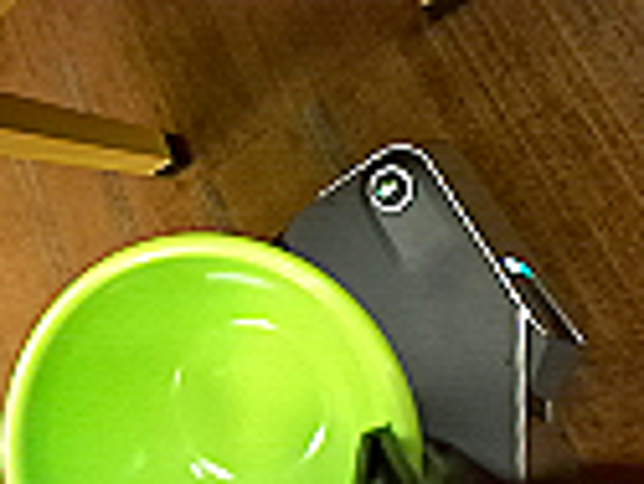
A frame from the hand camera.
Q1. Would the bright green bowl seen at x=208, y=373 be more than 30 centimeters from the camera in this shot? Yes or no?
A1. No

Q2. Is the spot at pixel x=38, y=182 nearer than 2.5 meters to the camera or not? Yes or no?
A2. Yes

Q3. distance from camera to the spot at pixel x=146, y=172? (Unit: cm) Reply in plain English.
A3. In this image, the depth of the spot at pixel x=146, y=172 is roughly 104.8 centimeters.

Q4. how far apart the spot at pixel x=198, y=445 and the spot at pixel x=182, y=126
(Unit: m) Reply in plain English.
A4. The real-world distance between the spot at pixel x=198, y=445 and the spot at pixel x=182, y=126 is approximately 1.061 meters.

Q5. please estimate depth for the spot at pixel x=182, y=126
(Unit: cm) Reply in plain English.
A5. Seen from the camera, the spot at pixel x=182, y=126 lies at a depth of 111.7 centimeters.

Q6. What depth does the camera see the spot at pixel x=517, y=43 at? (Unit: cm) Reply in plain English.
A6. The spot at pixel x=517, y=43 has a depth from the camera of 74.5 centimeters.

